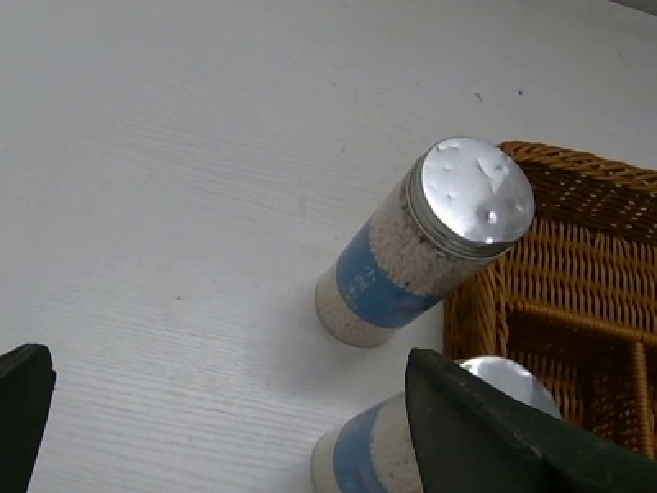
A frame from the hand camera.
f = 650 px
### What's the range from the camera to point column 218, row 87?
Around 466mm.

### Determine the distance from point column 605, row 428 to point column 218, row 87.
Around 343mm.

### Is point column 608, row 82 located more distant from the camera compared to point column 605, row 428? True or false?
True.

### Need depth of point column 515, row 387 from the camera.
Around 253mm.

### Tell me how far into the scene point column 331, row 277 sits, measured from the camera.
Around 384mm.

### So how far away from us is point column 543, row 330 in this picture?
Around 414mm.

